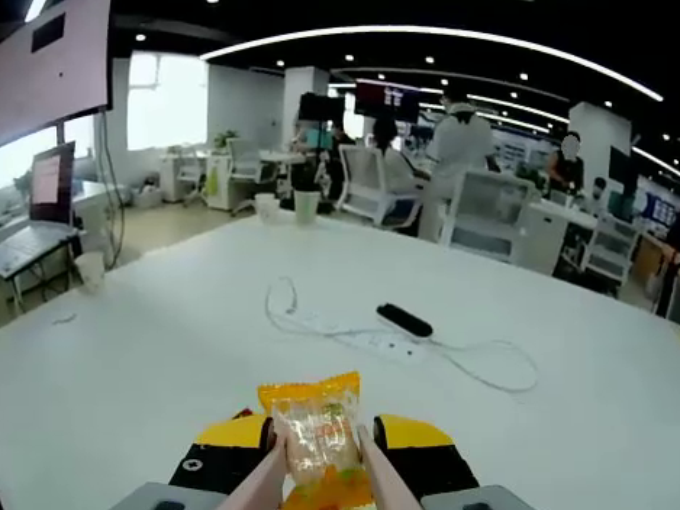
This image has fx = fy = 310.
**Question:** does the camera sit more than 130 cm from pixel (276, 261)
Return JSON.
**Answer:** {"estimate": false}

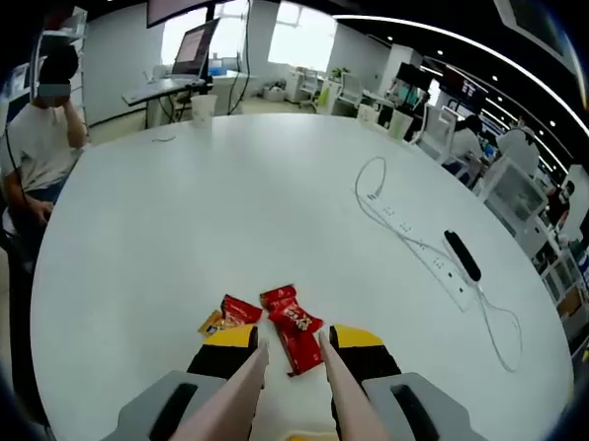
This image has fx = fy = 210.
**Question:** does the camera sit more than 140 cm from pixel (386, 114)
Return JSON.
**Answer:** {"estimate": true}

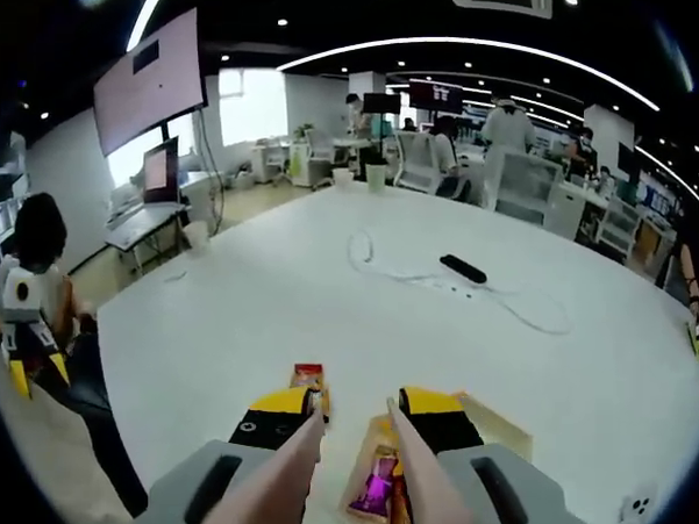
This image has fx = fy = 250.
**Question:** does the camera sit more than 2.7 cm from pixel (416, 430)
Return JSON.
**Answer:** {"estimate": true}

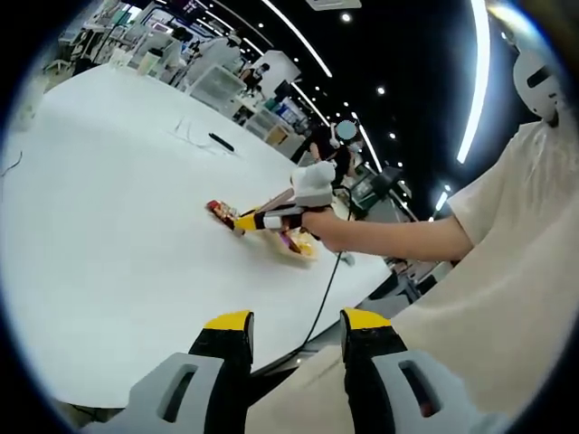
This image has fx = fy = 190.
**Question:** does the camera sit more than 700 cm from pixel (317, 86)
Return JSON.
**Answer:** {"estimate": false}

